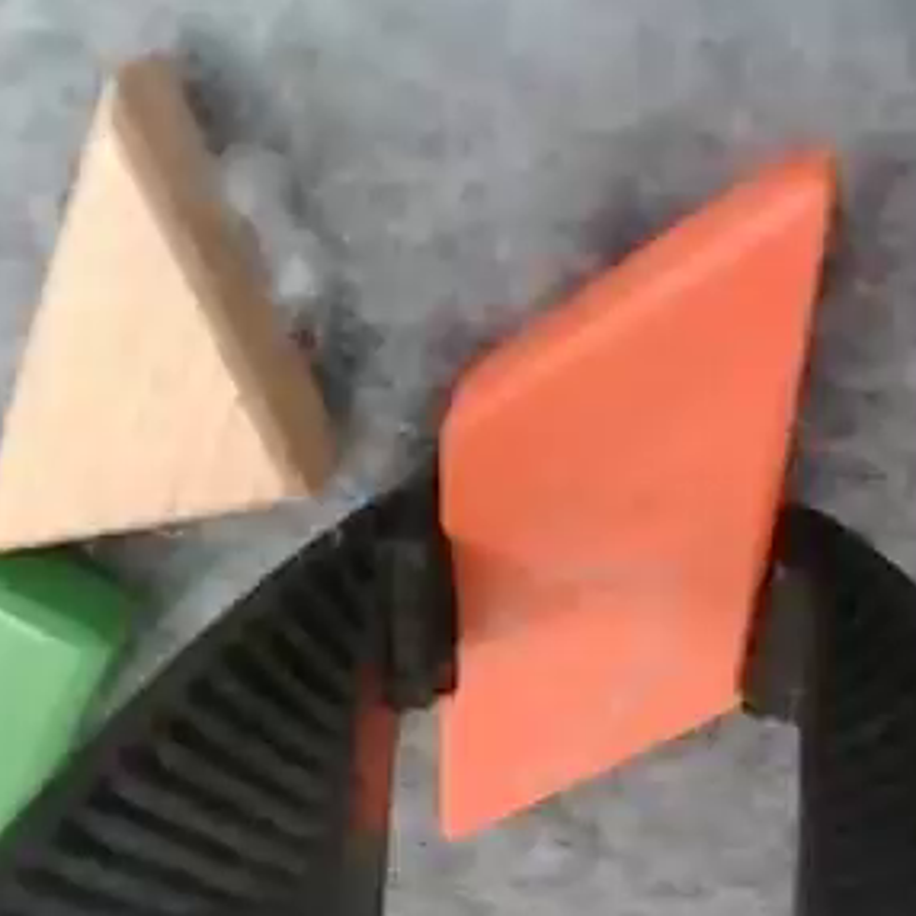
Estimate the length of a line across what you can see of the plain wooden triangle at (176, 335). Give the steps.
Actual span ≈ 2.1 cm
Edge pixels: (40, 296), (311, 374)
Apparent span = √((311 - 40)² + (374 - 296)²) = 282 px
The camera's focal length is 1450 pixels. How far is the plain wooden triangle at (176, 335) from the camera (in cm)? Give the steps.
Depth = focal length · actual span / apparent span = 1450 · 2.1 / 282 = 10.8 cm
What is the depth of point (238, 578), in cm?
13.4
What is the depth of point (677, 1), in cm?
10.2
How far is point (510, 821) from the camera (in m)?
0.146
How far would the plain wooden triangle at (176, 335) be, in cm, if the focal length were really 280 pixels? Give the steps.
Depth = focal length · actual span / apparent span = 280 · 2.1 / 282 = 2.1 cm
